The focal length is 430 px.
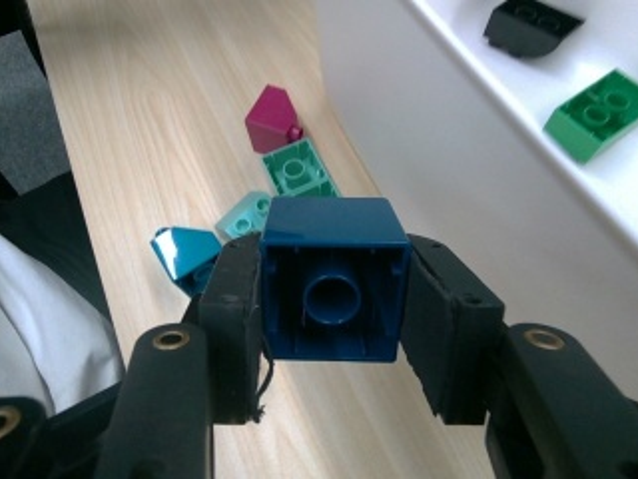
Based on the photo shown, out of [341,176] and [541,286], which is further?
[341,176]

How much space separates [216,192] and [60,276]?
0.151m

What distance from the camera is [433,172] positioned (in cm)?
17.3

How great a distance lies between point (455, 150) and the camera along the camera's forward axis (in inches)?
5.71

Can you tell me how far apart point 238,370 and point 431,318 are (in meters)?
0.037

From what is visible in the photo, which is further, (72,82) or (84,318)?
(72,82)

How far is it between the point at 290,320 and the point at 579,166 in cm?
22.5

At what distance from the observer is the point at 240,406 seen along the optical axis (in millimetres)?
76

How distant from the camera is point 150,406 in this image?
5.4 centimetres

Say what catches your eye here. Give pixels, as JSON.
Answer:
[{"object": "dark blue brick", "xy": [329, 280]}]

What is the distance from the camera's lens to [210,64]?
32.5cm

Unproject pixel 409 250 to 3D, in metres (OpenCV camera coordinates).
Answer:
(0.019, 0.002, 0.092)

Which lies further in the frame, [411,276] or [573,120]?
[573,120]

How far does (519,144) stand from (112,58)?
0.334 metres

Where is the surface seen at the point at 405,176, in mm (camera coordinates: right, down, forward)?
(40, -30, 207)

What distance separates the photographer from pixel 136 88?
32.1cm

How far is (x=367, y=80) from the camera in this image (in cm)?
19.6

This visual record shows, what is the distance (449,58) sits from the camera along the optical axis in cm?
12.1
